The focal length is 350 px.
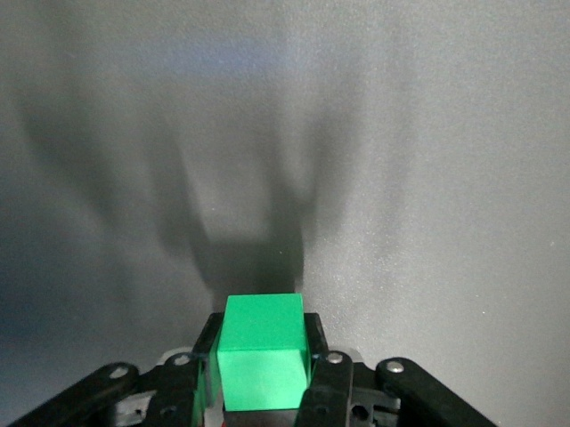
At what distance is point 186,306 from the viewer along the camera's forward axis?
18.5 centimetres

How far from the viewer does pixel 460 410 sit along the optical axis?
90 mm

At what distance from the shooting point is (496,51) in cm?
13.6

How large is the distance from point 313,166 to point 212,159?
4.5 centimetres

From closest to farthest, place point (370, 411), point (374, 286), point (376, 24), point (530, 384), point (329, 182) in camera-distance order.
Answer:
point (370, 411)
point (376, 24)
point (329, 182)
point (374, 286)
point (530, 384)

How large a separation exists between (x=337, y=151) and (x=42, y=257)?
0.155m

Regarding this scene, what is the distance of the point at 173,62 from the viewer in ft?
0.448

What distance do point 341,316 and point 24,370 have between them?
0.622 ft

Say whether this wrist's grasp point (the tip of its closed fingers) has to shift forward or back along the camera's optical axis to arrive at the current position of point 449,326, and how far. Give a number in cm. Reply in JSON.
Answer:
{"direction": "forward", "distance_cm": 2.9}

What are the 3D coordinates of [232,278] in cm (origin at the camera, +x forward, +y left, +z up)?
(17.9, 2.9, -3.2)

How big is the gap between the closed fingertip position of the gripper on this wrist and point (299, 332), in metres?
0.034

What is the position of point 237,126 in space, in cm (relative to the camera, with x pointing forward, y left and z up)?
(14.7, 2.2, 3.9)

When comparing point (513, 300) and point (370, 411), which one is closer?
point (370, 411)

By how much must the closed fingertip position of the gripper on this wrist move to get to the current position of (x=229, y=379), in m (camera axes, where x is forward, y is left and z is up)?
(-0.031, 0.012, -0.001)

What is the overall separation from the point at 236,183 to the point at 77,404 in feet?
0.323

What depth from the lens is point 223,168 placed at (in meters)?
0.155

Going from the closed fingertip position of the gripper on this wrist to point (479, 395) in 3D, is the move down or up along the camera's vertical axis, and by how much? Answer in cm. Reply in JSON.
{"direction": "down", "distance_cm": 5.0}

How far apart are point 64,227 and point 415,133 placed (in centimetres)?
16.9

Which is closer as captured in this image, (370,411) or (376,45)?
(370,411)

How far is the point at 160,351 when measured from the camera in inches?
7.81

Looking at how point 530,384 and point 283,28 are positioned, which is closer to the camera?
point 283,28

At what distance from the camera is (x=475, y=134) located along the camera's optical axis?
14.9 centimetres

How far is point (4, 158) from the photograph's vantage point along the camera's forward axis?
15.2 cm

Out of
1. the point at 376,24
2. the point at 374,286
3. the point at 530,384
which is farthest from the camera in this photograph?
the point at 530,384

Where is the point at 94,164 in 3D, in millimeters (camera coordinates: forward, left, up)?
(153, 86, 24)

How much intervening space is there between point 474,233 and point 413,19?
102 millimetres

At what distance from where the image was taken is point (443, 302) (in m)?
0.186
